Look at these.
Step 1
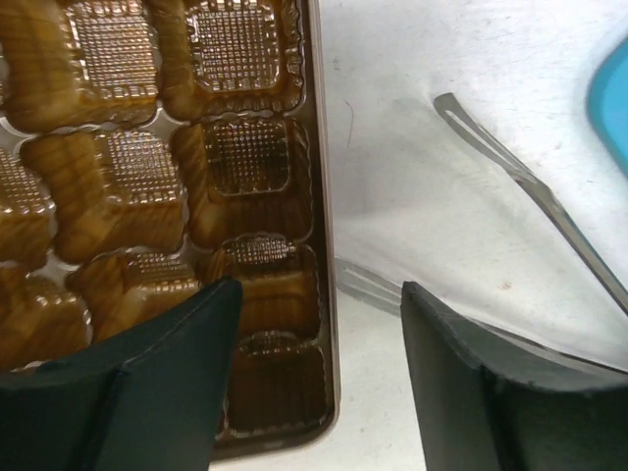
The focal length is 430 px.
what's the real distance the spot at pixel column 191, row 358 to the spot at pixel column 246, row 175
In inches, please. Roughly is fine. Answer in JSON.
{"value_in": 4}
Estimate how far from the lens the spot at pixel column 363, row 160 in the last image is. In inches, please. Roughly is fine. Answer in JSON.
{"value_in": 8}
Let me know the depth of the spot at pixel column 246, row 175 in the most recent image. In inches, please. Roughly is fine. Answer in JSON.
{"value_in": 7}
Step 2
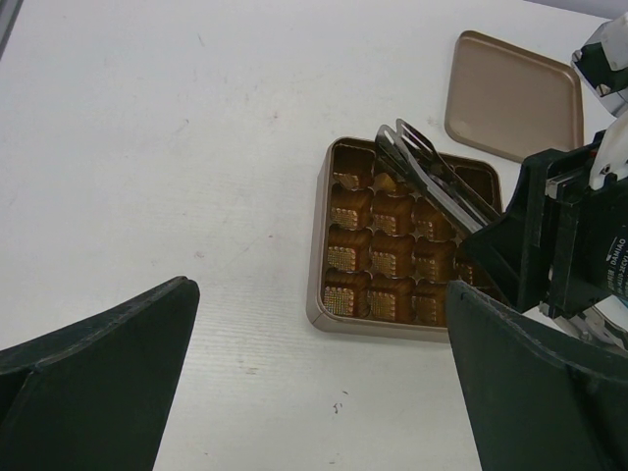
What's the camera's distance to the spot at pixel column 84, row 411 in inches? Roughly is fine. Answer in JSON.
{"value_in": 3}
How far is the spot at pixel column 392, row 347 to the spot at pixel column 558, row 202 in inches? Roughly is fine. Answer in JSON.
{"value_in": 9}
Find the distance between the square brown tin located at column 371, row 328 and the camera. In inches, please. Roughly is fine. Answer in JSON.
{"value_in": 15}
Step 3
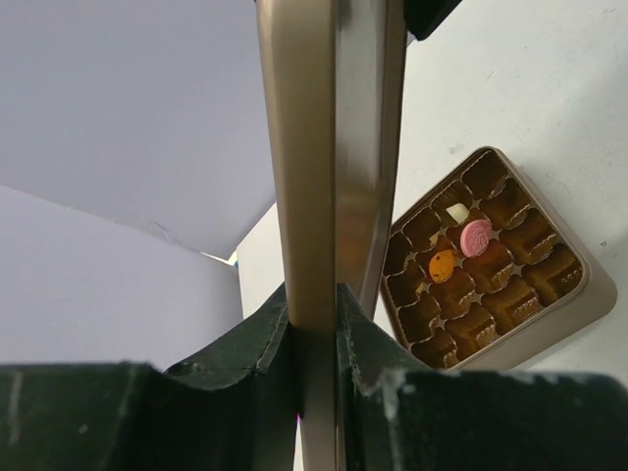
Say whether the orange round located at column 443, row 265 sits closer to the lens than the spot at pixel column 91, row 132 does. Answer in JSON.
{"value": true}
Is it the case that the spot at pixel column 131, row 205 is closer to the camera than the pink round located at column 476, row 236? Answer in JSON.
{"value": false}
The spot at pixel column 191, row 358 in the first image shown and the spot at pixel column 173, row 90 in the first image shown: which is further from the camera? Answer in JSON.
{"value": "spot at pixel column 173, row 90 in the first image shown"}
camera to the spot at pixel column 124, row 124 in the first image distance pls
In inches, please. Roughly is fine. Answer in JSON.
{"value_in": 7}
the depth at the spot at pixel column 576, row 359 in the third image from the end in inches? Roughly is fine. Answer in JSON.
{"value_in": 10}
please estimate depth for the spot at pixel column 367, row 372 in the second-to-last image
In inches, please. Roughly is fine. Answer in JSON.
{"value_in": 16}
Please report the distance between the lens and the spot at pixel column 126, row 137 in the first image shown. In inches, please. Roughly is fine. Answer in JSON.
{"value_in": 7}
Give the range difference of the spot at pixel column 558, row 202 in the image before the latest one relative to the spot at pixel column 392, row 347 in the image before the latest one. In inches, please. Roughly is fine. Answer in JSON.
{"value_in": -8}
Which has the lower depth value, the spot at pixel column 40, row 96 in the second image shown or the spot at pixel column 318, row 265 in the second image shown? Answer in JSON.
{"value": "spot at pixel column 318, row 265 in the second image shown"}
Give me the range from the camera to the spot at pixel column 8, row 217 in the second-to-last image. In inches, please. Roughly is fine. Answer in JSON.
{"value_in": 16}
